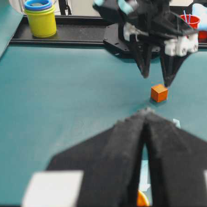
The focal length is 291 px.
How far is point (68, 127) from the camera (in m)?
0.498
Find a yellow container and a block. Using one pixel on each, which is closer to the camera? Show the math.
Yellow container: at (40, 18), depth ≈ 71.6 cm
Block: at (159, 93), depth ≈ 53.7 cm
Comparison: 53.7 < 71.6
Answer: block
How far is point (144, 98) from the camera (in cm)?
56.5
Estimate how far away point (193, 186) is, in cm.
6.0
